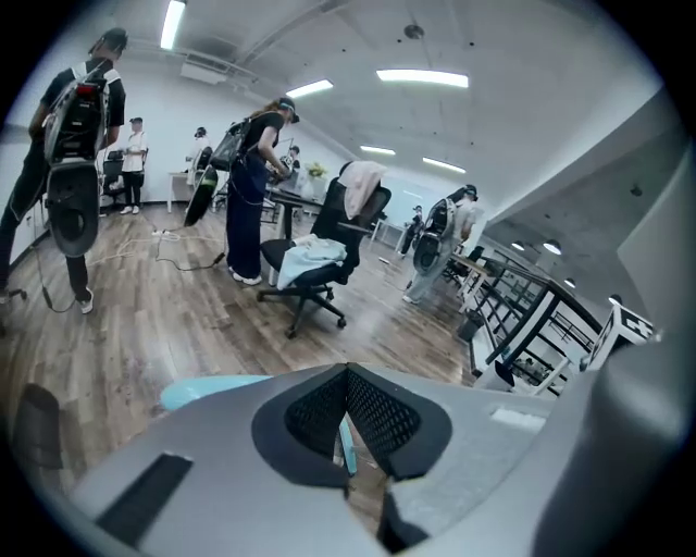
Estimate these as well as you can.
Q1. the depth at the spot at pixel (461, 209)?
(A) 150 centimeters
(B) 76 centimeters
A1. A

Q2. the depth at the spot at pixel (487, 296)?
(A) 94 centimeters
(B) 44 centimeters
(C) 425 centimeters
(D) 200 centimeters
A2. D

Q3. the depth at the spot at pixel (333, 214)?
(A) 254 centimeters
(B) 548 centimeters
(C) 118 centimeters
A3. C

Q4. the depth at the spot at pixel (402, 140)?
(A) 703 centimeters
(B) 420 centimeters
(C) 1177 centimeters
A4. B

